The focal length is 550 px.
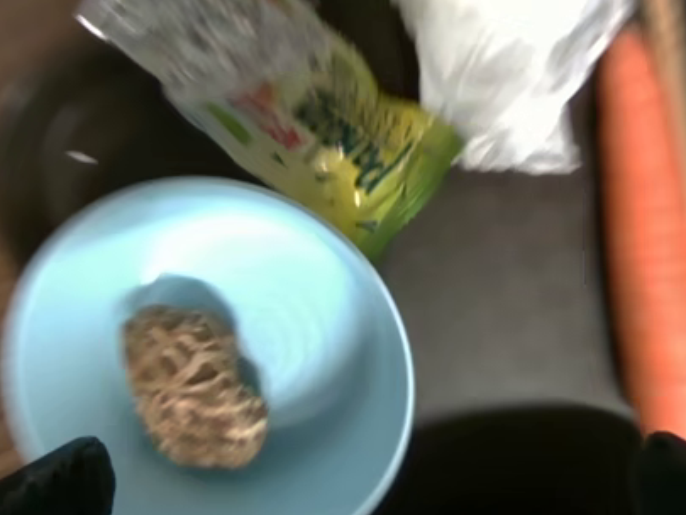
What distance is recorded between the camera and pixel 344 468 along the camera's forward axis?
0.180m

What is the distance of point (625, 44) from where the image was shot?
169mm

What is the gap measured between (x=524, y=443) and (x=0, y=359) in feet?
0.671

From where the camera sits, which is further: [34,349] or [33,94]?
[33,94]

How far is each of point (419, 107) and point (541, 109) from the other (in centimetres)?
3.9

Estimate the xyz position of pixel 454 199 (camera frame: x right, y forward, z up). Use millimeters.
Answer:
(40, 193, 21)

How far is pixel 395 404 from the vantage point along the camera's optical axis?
170 mm

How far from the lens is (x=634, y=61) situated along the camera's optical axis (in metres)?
0.168

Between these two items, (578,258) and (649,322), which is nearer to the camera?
(649,322)

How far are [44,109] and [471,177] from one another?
15.6 centimetres

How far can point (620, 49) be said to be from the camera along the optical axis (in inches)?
6.65

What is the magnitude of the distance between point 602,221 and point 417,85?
8.0 centimetres

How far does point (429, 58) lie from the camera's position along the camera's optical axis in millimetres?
173

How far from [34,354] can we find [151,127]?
0.086 meters

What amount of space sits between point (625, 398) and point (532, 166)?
9.4 centimetres

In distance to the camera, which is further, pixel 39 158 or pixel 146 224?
pixel 39 158

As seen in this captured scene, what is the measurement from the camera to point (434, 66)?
0.174m

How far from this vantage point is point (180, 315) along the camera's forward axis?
19.2cm

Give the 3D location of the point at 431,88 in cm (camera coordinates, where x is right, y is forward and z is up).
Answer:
(2.8, 17.6, 5.4)

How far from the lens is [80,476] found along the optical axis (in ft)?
0.288

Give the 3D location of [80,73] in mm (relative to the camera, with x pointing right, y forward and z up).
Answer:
(-94, 204, 66)
